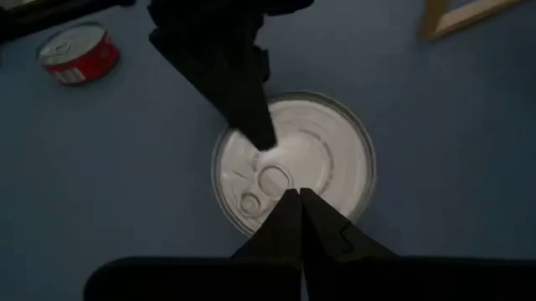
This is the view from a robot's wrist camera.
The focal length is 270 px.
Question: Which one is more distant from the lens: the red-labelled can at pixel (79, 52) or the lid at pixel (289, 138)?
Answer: The red-labelled can

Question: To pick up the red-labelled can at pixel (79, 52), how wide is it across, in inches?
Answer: About 3.1 in

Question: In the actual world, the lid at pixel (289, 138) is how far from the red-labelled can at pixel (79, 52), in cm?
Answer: About 30.0 cm

